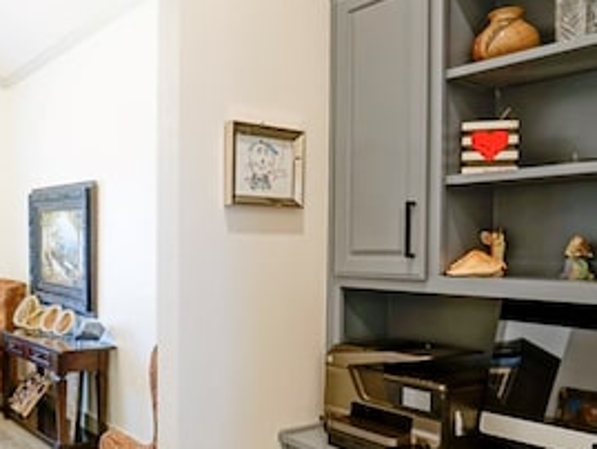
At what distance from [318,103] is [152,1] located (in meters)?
2.28

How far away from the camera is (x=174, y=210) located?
2.09 meters

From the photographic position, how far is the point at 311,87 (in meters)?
2.49

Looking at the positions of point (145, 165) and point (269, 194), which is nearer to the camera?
point (269, 194)

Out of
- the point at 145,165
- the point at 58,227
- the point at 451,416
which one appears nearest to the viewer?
the point at 451,416

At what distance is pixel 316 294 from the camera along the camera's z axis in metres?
2.47

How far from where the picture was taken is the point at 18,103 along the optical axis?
20.2 feet

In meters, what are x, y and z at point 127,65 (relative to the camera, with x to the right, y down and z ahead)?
(-1.20, -1.09, 4.47)

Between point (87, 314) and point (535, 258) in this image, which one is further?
point (87, 314)

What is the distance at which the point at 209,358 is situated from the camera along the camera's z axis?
2135 mm

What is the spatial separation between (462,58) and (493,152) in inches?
13.0

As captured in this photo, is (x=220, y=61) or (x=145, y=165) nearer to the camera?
(x=220, y=61)

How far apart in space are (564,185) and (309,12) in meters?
1.06

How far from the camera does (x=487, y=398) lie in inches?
87.4

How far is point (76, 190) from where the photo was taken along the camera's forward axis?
4.94 meters

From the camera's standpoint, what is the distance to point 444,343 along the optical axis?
258 centimetres

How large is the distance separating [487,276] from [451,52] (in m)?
0.73

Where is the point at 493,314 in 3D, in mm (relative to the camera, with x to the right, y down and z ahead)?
(688, 338, 2479)

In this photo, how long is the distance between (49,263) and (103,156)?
125 cm

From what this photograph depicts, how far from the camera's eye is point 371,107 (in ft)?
7.89

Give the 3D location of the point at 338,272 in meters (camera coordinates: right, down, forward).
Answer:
(0.14, 0.19, 2.46)

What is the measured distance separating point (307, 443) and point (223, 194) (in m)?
0.92

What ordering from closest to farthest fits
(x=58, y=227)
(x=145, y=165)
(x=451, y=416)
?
(x=451, y=416) < (x=145, y=165) < (x=58, y=227)
